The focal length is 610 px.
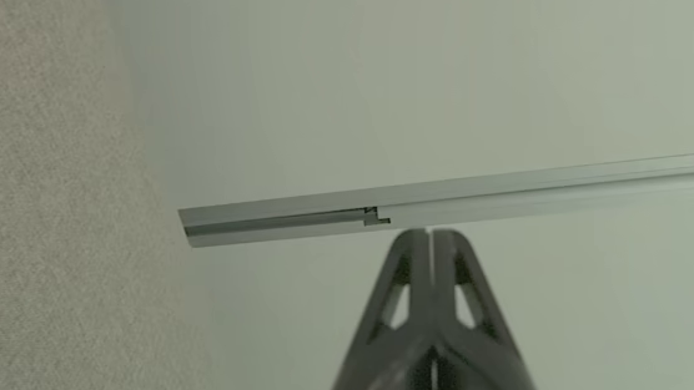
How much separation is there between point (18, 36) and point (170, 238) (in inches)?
7.34

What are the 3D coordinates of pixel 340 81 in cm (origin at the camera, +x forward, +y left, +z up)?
(71.6, 0.5, 13.1)

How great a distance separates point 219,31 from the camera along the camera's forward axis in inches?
27.23

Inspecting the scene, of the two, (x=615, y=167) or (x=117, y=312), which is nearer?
(x=117, y=312)

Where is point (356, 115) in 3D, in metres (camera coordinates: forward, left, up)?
(0.738, -0.014, 0.096)

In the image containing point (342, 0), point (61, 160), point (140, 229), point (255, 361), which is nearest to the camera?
point (61, 160)

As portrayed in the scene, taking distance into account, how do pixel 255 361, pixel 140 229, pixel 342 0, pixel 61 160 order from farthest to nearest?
pixel 255 361
pixel 342 0
pixel 140 229
pixel 61 160

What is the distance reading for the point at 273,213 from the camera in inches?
32.17

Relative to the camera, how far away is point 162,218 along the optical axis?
441 mm

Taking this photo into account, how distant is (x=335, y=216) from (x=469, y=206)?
0.586 ft

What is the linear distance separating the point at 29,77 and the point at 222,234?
557 millimetres

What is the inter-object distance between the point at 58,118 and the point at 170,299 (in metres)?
0.15

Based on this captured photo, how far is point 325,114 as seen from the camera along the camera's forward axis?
0.74 metres

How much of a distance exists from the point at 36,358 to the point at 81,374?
3.5 centimetres

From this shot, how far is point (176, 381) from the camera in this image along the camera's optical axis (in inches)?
16.05

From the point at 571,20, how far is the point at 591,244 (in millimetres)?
325

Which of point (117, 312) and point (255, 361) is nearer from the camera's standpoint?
point (117, 312)

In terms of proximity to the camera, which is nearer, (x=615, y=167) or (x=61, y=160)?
(x=61, y=160)

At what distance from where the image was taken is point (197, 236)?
845mm

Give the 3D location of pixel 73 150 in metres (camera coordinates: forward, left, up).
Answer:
(0.327, 0.133, 0.022)

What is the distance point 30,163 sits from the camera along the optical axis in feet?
0.94

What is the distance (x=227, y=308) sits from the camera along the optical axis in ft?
2.96

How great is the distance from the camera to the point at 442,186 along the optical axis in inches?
30.53
